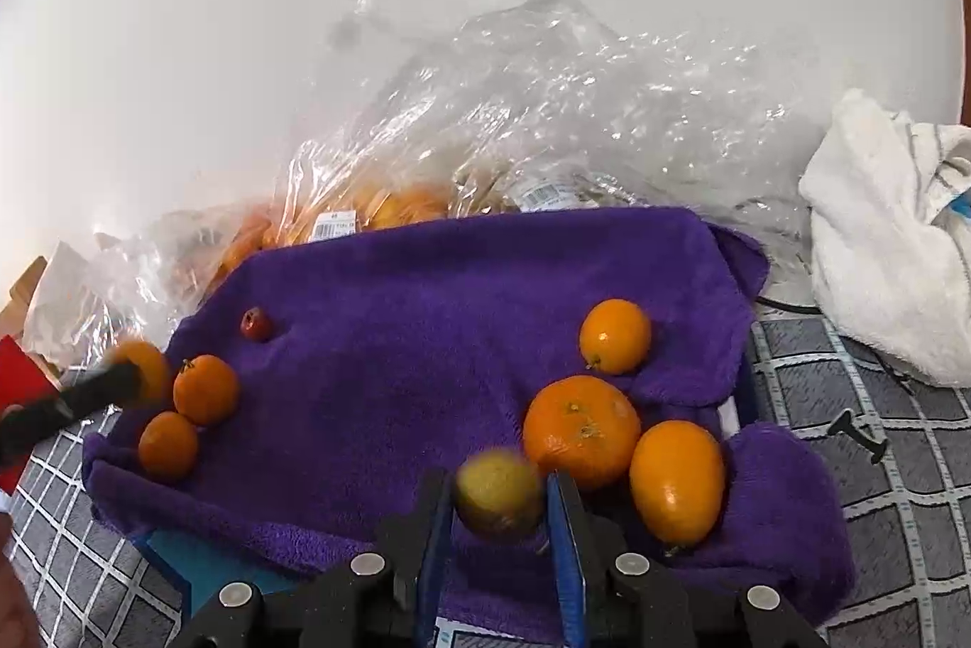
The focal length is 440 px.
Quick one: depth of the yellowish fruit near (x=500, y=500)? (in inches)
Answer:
4.1 inches
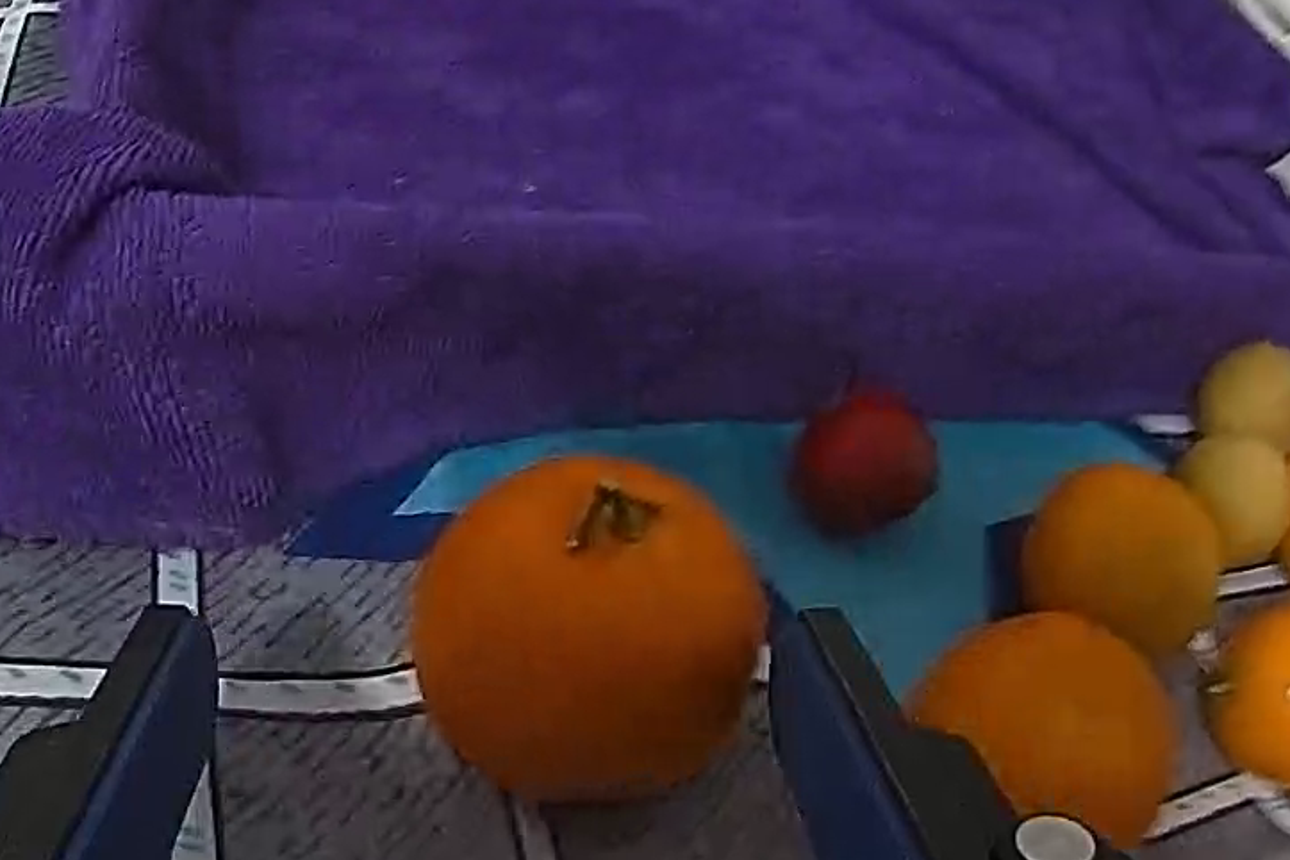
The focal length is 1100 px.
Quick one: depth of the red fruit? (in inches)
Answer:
6.3 inches
